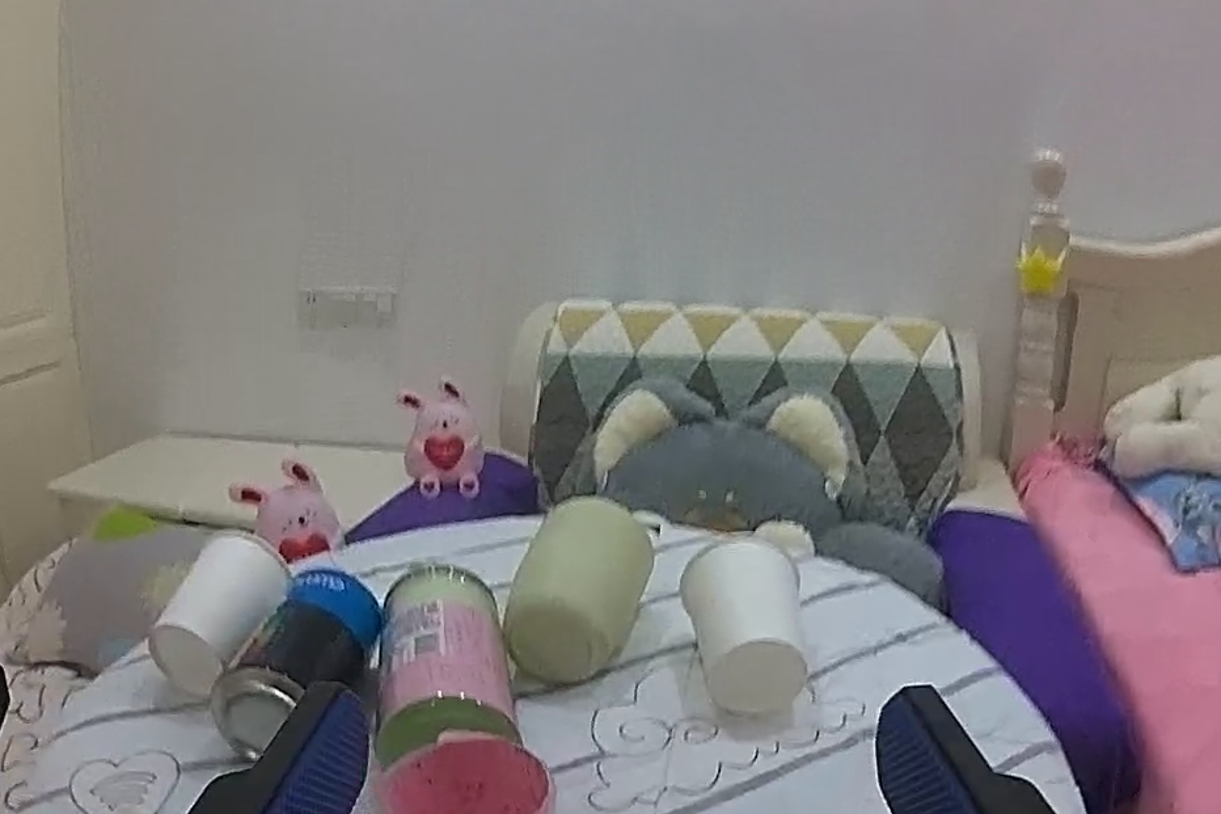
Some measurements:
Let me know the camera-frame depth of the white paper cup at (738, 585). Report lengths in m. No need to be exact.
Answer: About 0.43 meters from the camera.
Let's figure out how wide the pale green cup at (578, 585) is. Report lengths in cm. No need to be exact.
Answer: Maybe 7 centimeters.
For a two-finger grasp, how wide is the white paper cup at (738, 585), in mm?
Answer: Just about 58 millimeters.
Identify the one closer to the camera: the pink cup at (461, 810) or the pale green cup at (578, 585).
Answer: Closer: the pink cup
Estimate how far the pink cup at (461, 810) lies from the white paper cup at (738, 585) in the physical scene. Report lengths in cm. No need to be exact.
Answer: The distance is about 21 centimeters.
